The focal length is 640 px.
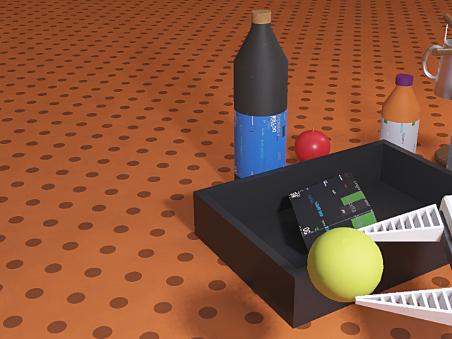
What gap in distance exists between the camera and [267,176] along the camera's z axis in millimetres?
999

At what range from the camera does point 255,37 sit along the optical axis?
38.53 inches

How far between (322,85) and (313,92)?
0.06 m

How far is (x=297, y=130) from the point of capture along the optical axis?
1364mm

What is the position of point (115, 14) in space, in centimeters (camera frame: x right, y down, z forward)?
(-42.7, -59.8, 245.7)

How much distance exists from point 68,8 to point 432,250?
6.797 feet

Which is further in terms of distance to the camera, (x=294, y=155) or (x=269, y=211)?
(x=294, y=155)

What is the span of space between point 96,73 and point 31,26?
0.68m

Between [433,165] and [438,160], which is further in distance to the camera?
[438,160]

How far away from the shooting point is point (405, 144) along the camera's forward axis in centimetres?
111.7

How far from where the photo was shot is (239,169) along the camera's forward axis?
106.8cm

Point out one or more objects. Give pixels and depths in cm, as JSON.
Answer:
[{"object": "bottle", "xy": [401, 115], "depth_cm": 109.5}, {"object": "mug", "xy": [443, 73], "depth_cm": 122.8}]

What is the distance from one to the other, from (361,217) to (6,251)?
20.52 inches

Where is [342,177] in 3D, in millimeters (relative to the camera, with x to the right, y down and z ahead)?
(180, 13, 985)

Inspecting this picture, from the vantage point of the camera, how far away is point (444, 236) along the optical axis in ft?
1.99

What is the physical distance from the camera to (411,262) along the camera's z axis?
2.808 ft

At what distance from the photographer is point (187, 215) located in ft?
3.41

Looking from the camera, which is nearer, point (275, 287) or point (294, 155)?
point (275, 287)
